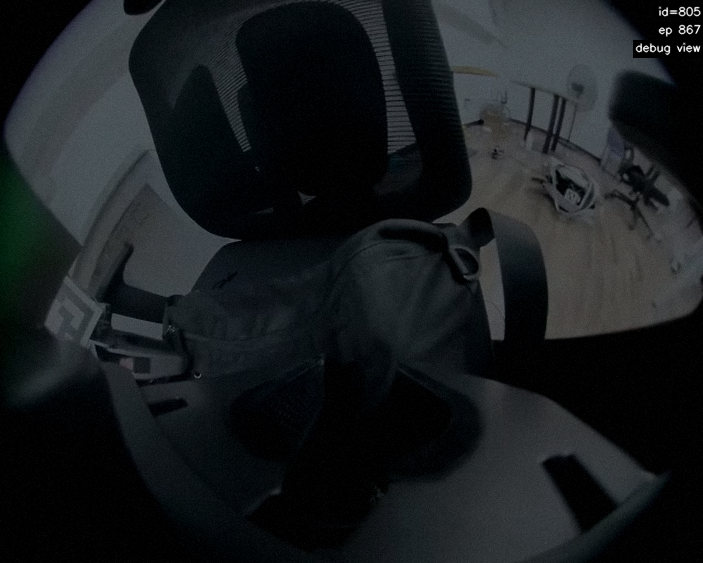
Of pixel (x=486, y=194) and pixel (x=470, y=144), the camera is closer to pixel (x=486, y=194).
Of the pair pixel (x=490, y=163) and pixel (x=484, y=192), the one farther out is pixel (x=490, y=163).
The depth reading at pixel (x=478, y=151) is 989 mm.
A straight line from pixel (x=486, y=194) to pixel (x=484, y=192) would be 14 mm long.
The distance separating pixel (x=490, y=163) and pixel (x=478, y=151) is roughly 246 mm.
